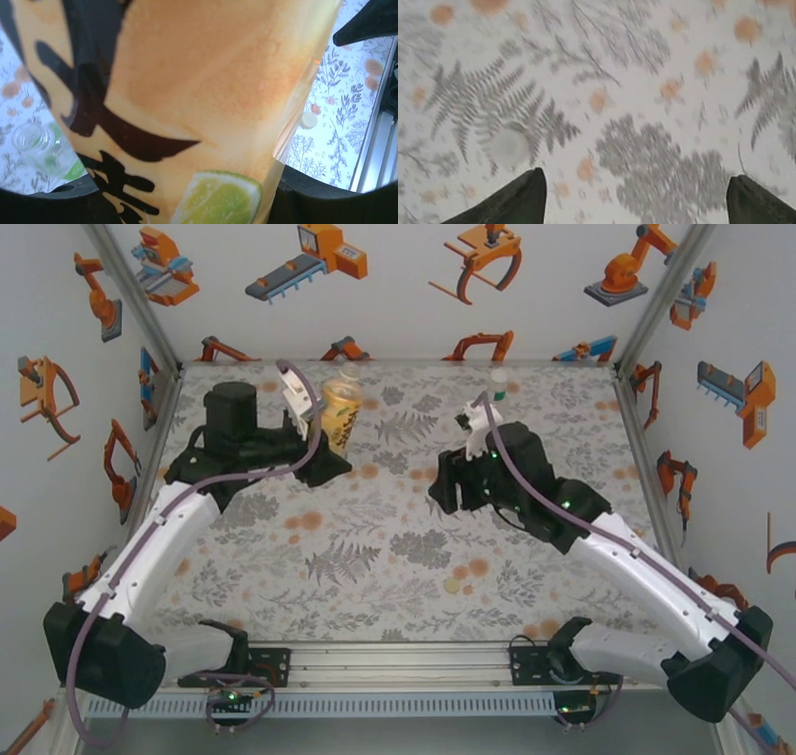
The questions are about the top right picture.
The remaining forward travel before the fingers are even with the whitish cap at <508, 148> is 165 mm.
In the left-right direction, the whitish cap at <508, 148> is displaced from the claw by 116 mm left.
